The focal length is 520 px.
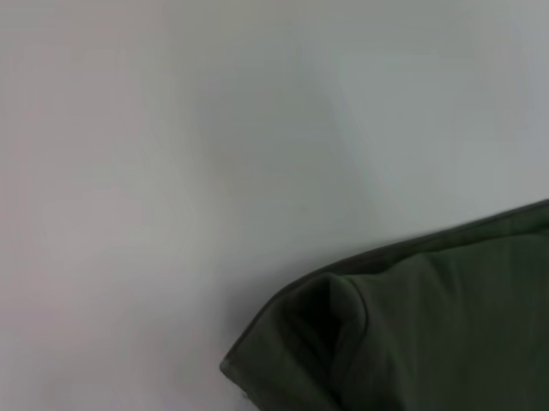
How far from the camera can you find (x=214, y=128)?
308mm

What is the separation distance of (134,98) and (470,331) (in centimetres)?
24.0

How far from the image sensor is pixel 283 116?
330 millimetres

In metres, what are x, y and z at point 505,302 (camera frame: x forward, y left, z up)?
(0.329, -0.147, -0.058)

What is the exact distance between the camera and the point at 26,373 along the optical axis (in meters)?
0.22

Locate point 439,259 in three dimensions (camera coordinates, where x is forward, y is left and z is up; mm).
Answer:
(323, -105, -30)

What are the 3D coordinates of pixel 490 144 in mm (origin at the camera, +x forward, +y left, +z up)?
(393, -165, 49)

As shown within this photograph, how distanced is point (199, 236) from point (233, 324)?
0.05 m

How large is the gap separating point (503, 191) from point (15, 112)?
31.6 centimetres

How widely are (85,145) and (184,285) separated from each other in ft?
0.30

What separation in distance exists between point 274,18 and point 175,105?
11.3 centimetres

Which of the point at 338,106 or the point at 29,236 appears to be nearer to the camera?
the point at 29,236

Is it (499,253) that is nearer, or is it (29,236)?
(29,236)

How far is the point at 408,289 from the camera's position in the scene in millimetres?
306

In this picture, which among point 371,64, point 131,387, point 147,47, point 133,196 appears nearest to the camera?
point 131,387

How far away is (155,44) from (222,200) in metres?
0.11

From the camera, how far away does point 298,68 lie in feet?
1.16

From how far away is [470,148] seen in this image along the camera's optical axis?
0.38 metres

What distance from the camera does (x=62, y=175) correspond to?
0.869 feet

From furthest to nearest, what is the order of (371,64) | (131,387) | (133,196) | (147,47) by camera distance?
(371,64) > (147,47) > (133,196) > (131,387)

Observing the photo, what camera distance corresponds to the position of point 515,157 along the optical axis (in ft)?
1.30

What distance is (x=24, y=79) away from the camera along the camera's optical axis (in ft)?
0.92

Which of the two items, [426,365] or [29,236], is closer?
[29,236]
